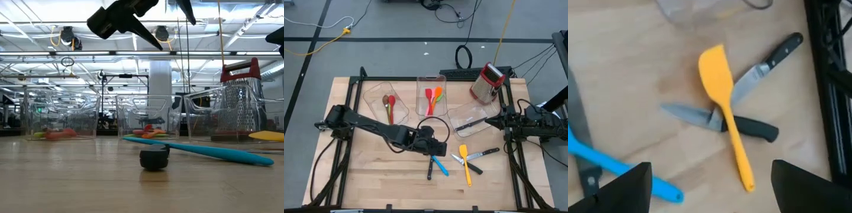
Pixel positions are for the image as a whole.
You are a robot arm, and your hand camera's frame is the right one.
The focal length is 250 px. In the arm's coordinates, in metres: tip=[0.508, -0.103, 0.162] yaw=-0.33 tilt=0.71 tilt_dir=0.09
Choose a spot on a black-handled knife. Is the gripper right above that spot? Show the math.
Black-handled knife: at (574, 117)
Spot straight below the gripper: (595, 135)
Error right in the image ≈ -0.018 m
Error up in the image ≈ 0.019 m
Image right, in the arm's axes = (cos(yaw), sin(yaw)) = (cos(-0.33), sin(-0.33)) = (0.946, -0.324)
Image up, in the arm's axes = (-sin(yaw), cos(yaw)) = (0.324, 0.946)
Move = error right × image right + error up × image up = -0.018 × (0.946, -0.324) + 0.019 × (0.324, 0.946) = (-0.011, 0.024) m
Goal = tip + move = (0.508, -0.103) + (-0.011, 0.024) = (0.497, -0.079) m
Distance to move = √((-0.011)² + 0.024²) = 0.026 m
Lined up (within 0.02 m)? 0.026 ≥ 0.02, so no
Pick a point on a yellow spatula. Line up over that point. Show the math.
Yellow spatula: at (723, 100)
Spot straight below the gripper: (595, 135)
Error right in the image ≈ 0.142 m
Error up in the image ≈ 0.034 m
Image right, in the arm's axes = (cos(yaw), sin(yaw)) = (cos(-0.33), sin(-0.33)) = (0.946, -0.324)
Image up, in the arm's axes = (-sin(yaw), cos(yaw)) = (0.324, 0.946)
Move = error right × image right + error up × image up = 0.142 × (0.946, -0.324) + 0.034 × (0.324, 0.946) = (0.145, -0.014) m
Goal = tip + move = (0.508, -0.103) + (0.145, -0.014) = (0.653, -0.117) m
Distance to move = √(0.145² + (-0.014)²) = 0.146 m
Already lined up (within 0.02 m)? 0.146 ≥ 0.02, so no
